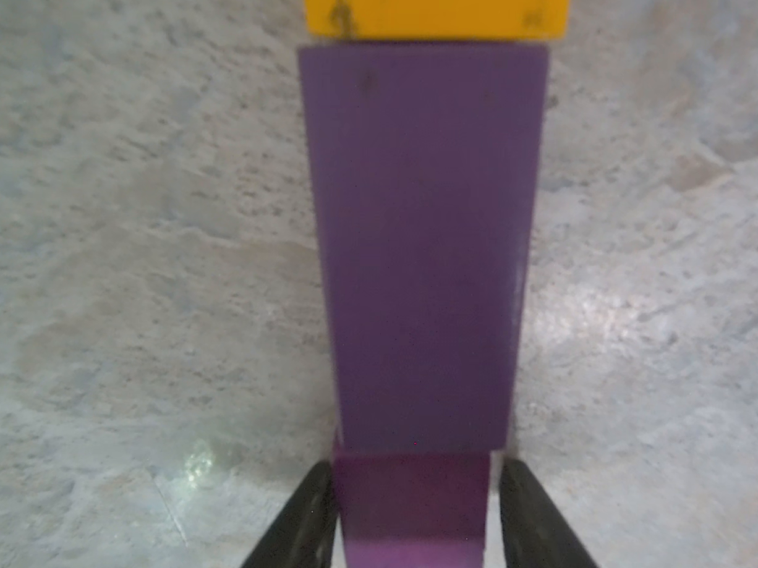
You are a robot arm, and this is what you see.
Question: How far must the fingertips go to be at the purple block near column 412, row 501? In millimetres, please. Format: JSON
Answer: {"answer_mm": 17}

